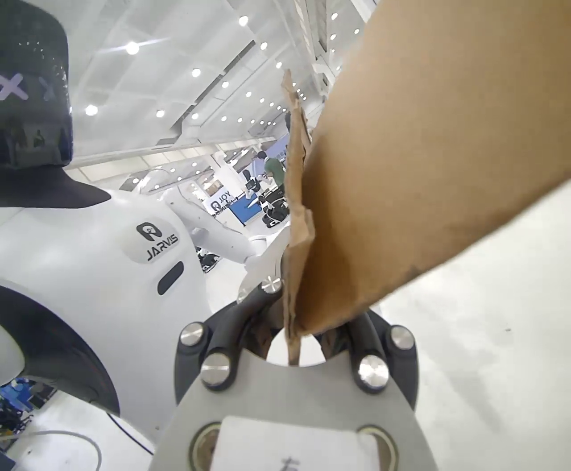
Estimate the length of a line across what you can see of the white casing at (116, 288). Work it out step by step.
Actual size ≈ 20.4 cm
Opposite edges: (73, 329), (184, 227)
Size in the image = √((184 - 73)² + (329 - 227)²) = 151 px
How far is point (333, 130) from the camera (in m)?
0.077
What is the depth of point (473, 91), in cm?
3.9
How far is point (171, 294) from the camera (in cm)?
31.1
